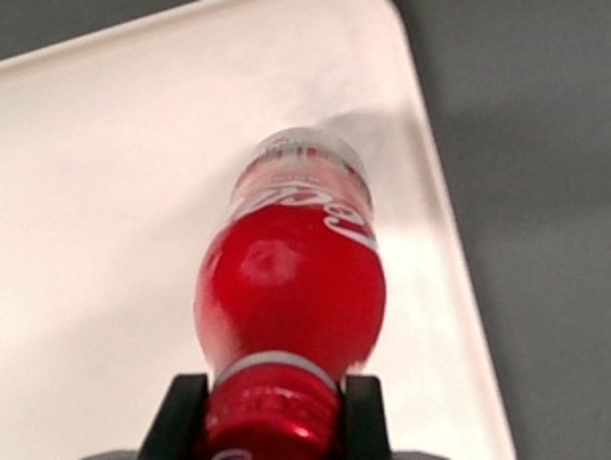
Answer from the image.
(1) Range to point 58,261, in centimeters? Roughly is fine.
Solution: Approximately 35 cm.
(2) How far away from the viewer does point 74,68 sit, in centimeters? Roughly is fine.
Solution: Approximately 32 cm.
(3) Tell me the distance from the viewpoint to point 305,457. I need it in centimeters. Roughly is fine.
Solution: Approximately 13 cm.
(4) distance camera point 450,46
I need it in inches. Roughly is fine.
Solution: Approximately 12 in.
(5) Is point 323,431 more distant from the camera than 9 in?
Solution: No.
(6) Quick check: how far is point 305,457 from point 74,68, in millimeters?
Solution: Approximately 238 mm.
